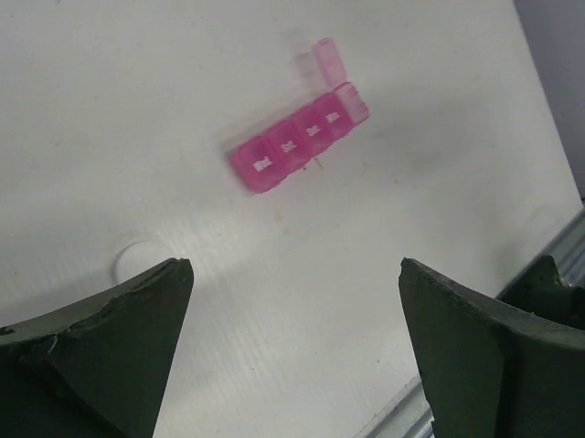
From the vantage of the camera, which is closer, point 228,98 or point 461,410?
point 461,410

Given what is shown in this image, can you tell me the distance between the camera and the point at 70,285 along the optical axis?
0.217 metres

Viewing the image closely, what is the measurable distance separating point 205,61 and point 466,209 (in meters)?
0.335

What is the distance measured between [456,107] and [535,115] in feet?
0.652

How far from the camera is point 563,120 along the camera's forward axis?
0.601 metres

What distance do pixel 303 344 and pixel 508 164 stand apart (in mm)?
395

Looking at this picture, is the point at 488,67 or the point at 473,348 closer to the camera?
the point at 473,348

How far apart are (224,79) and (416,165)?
22.5 centimetres

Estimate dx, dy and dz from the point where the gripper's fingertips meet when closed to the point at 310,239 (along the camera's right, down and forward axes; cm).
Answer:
(1.5, -0.3, 16.2)

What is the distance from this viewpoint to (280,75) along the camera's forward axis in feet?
1.043

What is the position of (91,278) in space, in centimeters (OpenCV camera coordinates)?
(-12.6, 3.5, 22.4)

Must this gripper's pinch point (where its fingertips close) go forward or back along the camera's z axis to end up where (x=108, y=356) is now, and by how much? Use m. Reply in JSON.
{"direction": "back", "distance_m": 0.063}

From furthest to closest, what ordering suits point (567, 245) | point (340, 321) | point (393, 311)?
point (567, 245)
point (393, 311)
point (340, 321)

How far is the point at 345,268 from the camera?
32.6 cm

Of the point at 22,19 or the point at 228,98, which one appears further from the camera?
the point at 228,98

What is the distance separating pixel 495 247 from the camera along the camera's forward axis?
17.77 inches

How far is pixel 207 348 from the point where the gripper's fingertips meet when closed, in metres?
0.140

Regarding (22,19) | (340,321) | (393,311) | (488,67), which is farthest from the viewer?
(488,67)

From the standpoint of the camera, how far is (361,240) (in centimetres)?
34.0

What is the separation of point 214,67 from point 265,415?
0.274m

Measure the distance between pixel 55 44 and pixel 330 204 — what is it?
0.770 ft

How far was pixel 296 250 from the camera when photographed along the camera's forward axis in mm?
302

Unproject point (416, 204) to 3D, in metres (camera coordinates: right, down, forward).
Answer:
(0.133, -0.019, 0.386)

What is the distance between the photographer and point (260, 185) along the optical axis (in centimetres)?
27.2

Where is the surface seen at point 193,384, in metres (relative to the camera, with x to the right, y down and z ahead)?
(-0.069, 0.112, 0.246)

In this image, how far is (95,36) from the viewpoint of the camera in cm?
24.4

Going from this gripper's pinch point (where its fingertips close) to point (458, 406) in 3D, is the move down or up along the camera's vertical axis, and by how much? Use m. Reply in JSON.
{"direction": "down", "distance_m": 0.031}
